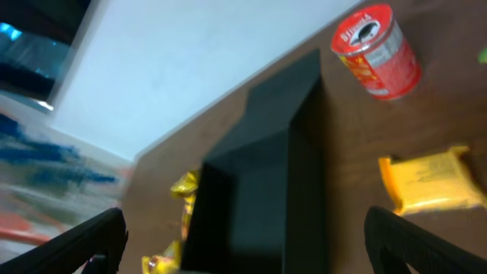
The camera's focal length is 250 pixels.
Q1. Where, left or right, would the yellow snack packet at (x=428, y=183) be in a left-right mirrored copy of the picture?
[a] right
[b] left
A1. b

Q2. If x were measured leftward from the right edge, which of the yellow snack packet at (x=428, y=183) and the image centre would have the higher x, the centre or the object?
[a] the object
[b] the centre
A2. b

